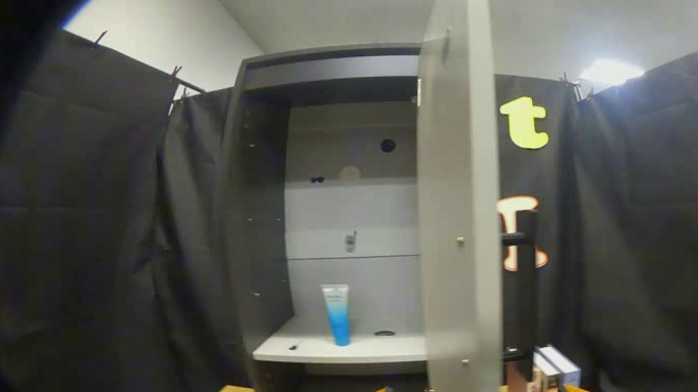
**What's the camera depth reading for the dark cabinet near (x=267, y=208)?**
30.8 inches

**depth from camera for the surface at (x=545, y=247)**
39.9 inches

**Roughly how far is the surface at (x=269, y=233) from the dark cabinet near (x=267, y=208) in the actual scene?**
2.6 inches

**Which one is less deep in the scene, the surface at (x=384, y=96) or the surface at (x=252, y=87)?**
The surface at (x=252, y=87)

